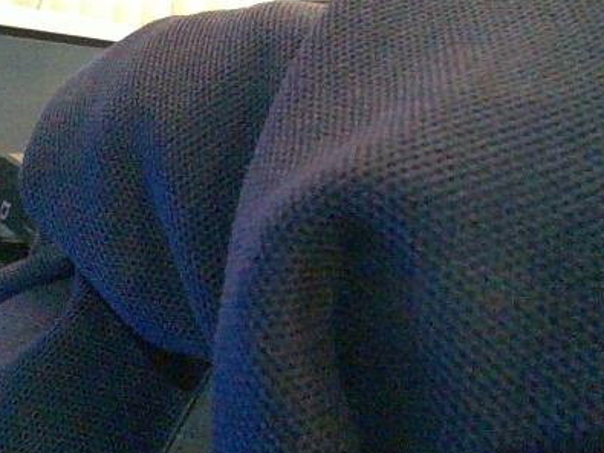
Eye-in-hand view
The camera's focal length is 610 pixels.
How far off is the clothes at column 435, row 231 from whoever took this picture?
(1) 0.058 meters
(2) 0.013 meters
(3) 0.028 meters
(1) 0.058 meters
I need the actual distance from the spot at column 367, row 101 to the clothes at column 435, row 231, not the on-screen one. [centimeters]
1.5 centimeters
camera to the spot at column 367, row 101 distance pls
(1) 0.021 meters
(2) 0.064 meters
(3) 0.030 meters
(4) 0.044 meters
(2) 0.064 meters
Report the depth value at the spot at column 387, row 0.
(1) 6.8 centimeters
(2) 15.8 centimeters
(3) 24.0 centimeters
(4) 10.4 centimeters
(1) 6.8 centimeters
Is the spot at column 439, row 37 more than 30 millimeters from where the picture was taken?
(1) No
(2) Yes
(2) Yes
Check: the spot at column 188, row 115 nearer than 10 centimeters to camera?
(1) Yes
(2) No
(1) Yes
